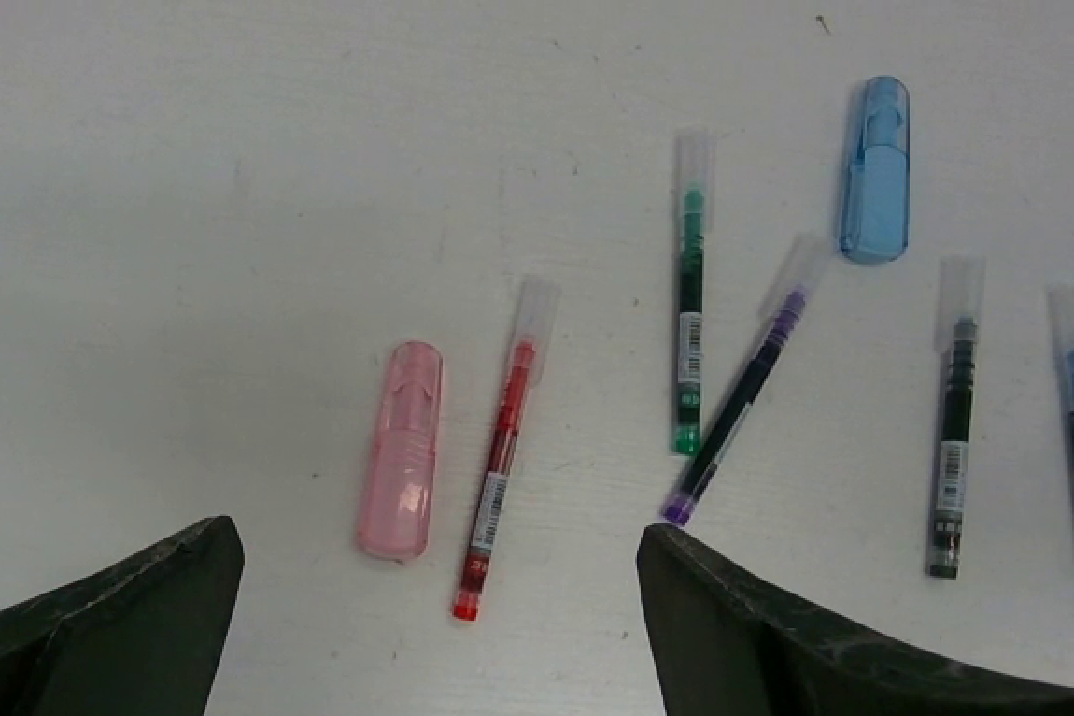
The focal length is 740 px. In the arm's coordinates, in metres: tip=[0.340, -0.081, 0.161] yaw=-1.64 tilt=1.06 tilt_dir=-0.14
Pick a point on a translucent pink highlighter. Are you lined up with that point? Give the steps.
Translucent pink highlighter: at (395, 513)
Where the gripper would land if lowered straight down: (409, 559)
Offset right in the picture: about -0.005 m
Offset up in the picture: about 0.017 m
Picture right, in the arm's axes = (cos(yaw), sin(yaw)) = (cos(-1.64), sin(-1.64)) = (-0.069, -0.998)
Picture up, in the arm's axes = (-sin(yaw), cos(yaw)) = (0.998, -0.069)
Move = offset right * picture right + offset up * picture up = -0.005 * (-0.069, -0.998) + 0.017 * (0.998, -0.069) = (0.017, 0.004) m
New position = tip + move = (0.340, -0.081) + (0.017, 0.004) = (0.357, -0.077) m
Distance to move = sqrt(0.017^2 + 0.004^2) = 0.017 m
Lined up (within 0.02 m)? 0.017 < 0.02, so yes
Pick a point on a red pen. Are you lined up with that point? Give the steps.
Red pen: at (540, 294)
Where the gripper would land if lowered straight down: (409, 559)
Offset right in the picture: about 0.054 m
Offset up in the picture: about 0.108 m
Picture right, in the arm's axes = (cos(yaw), sin(yaw)) = (cos(-1.64), sin(-1.64)) = (-0.069, -0.998)
Picture up, in the arm's axes = (-sin(yaw), cos(yaw)) = (0.998, -0.069)
Move = offset right * picture right + offset up * picture up = 0.054 * (-0.069, -0.998) + 0.108 * (0.998, -0.069) = (0.104, -0.061) m
New position = tip + move = (0.340, -0.081) + (0.104, -0.061) = (0.444, -0.142) m
Distance to move = sqrt(0.104^2 + (-0.061)^2) = 0.121 m
Lined up (within 0.02 m)? 0.121 >= 0.02, so no
